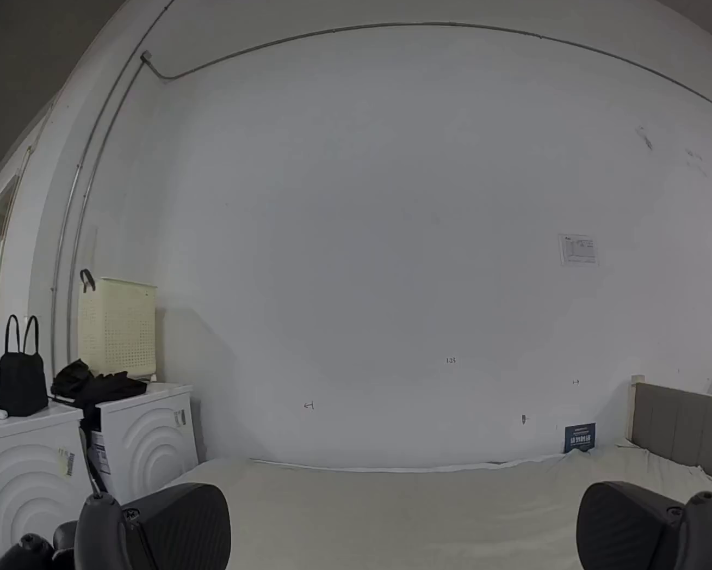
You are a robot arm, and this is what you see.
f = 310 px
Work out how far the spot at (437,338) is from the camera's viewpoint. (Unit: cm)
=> approximately 128.6 centimeters
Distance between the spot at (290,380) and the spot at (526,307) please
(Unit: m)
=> approximately 1.138 meters
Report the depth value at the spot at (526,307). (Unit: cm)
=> approximately 123.8 centimeters
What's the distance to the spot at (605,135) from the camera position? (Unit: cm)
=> approximately 131.5 centimeters
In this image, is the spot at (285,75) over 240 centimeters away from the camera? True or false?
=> false
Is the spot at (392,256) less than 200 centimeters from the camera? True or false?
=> true
